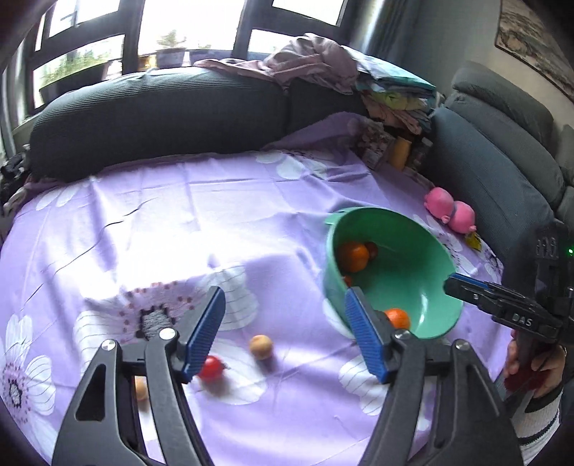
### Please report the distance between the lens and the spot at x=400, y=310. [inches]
9.3 in

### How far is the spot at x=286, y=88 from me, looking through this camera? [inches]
19.9 in

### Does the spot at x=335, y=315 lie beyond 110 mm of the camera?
yes

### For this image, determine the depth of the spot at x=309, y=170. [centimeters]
45.2 cm

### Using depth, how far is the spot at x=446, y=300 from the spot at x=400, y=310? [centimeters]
8.0 cm

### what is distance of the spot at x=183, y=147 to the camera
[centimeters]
44.9 cm

